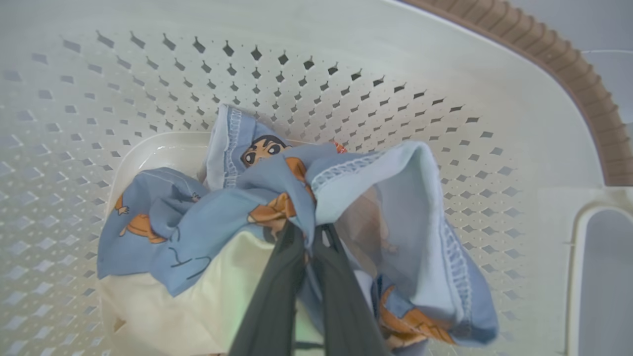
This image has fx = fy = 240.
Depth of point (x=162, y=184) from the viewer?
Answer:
About 0.151 metres.
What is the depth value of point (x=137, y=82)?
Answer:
About 0.117 metres.
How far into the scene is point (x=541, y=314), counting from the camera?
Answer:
About 0.122 metres.
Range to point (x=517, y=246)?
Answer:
About 0.138 metres.
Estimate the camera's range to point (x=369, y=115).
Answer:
About 0.154 metres.
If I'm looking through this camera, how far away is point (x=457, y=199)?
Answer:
About 0.172 metres.
